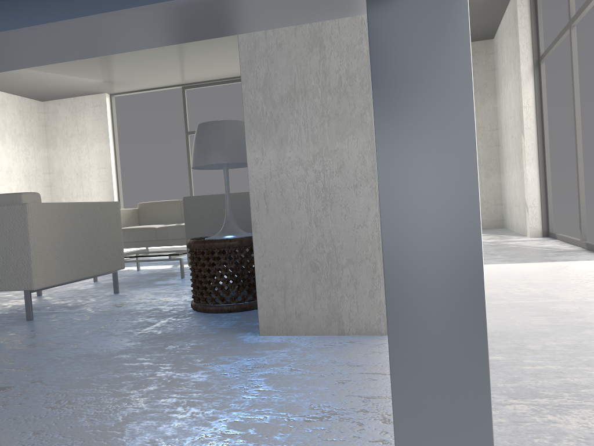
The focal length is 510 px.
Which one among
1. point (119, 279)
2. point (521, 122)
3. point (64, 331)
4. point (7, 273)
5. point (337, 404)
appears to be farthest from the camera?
point (521, 122)

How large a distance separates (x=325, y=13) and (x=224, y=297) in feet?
6.43

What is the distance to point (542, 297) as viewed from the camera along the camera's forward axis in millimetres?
2298

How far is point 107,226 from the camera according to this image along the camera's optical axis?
10.4 ft

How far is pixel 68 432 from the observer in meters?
1.19

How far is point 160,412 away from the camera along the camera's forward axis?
50.0 inches

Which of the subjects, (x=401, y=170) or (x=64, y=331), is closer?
(x=401, y=170)

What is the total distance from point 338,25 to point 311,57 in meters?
0.15

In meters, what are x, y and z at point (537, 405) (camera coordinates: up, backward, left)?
(-0.41, -1.16, -0.54)

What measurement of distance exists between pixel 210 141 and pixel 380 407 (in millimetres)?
1641

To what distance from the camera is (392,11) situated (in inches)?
21.1

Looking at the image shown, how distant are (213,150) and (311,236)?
2.75 feet

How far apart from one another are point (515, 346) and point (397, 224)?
1.26 metres

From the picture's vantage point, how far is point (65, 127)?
8449 mm

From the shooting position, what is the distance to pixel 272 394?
1339 mm

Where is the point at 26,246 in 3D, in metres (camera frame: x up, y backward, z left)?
(-0.12, -2.57, 1.35)

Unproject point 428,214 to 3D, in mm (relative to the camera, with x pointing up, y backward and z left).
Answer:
(9, -538, -137)

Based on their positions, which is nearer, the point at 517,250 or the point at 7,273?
the point at 7,273

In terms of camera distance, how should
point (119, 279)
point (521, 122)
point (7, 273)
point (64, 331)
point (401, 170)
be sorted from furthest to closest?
point (521, 122), point (119, 279), point (7, 273), point (64, 331), point (401, 170)

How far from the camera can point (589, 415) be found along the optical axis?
109 cm

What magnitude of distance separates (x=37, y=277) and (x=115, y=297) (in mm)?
654

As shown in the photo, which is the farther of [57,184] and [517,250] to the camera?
[57,184]

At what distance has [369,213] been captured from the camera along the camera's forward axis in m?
1.84
